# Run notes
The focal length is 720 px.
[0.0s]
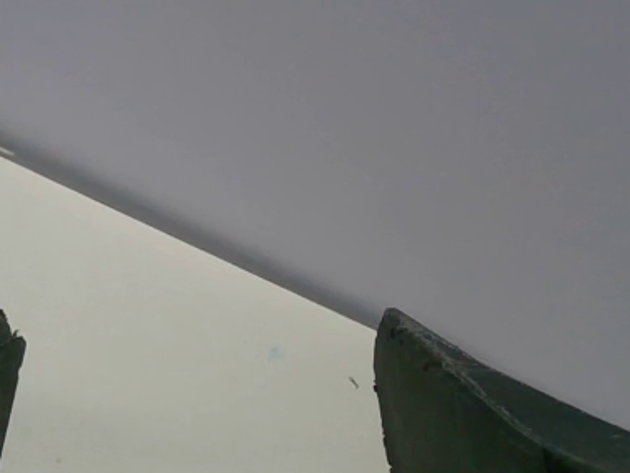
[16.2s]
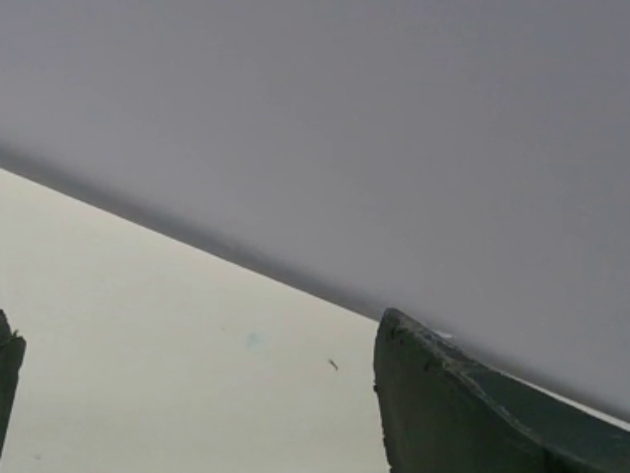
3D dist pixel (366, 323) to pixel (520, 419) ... 63.2 centimetres
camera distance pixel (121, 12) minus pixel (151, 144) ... -8.9 centimetres
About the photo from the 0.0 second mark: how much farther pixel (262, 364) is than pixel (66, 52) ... 8.8 centimetres
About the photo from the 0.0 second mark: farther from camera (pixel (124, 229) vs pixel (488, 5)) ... Pixel (124, 229)
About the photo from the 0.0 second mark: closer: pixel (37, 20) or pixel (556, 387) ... Pixel (37, 20)
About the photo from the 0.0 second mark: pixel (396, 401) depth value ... 13.1 centimetres
